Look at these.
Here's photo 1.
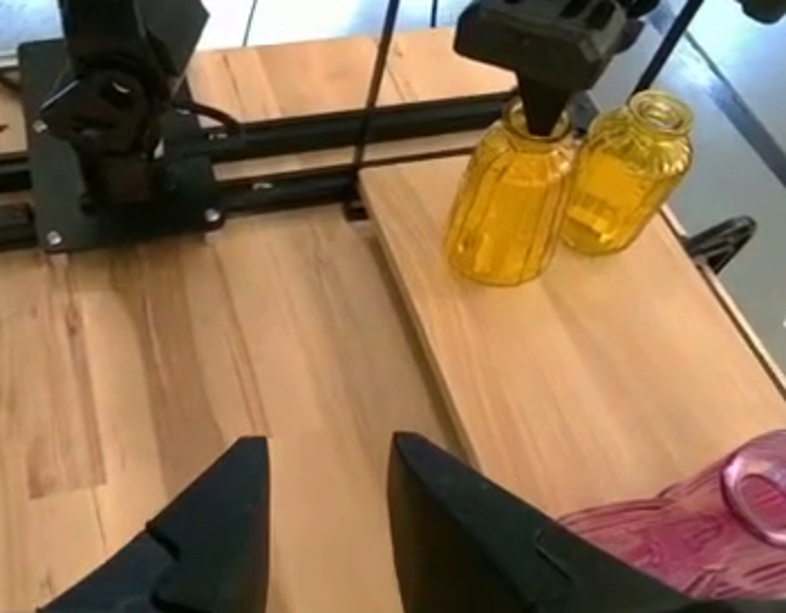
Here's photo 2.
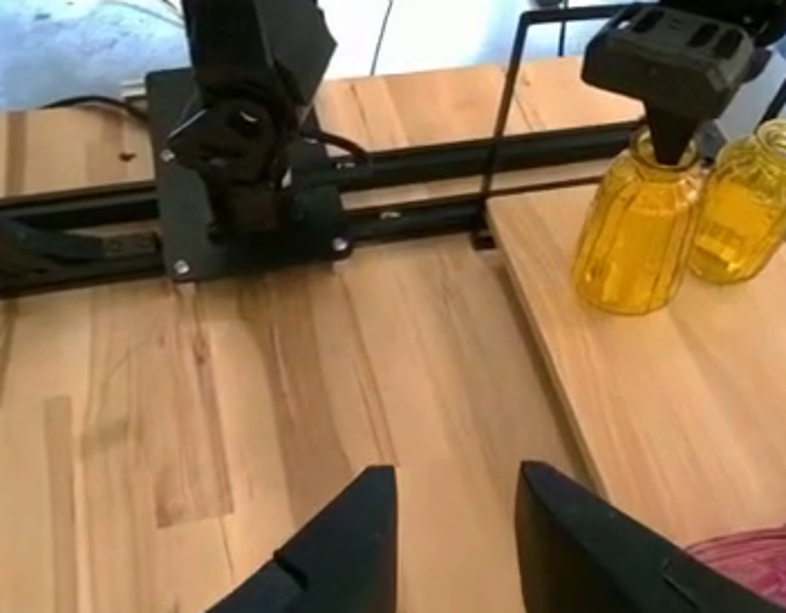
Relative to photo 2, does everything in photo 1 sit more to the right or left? Left.
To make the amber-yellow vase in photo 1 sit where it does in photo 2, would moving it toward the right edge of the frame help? Yes.
